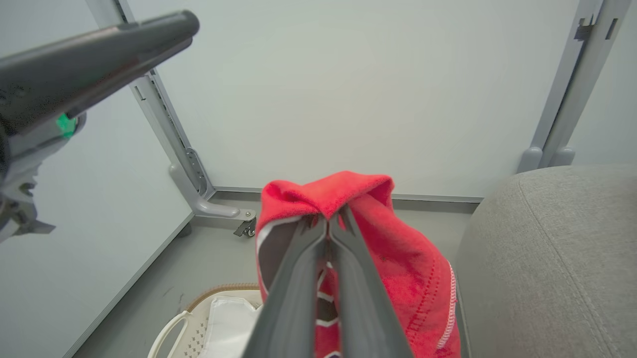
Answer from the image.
The spot at (205, 238) and the spot at (321, 113): which one is nearer to the camera?
Answer:
The spot at (321, 113) is closer.
At what distance from the camera does the spot at (491, 339) appear?
Answer:
Close to 283 millimetres.
camera to the spot at (149, 248) distance pls
Answer:
About 639 millimetres from the camera.
Find the distance between the spot at (396, 146) and the camera.
Answer:
Close to 633 millimetres.
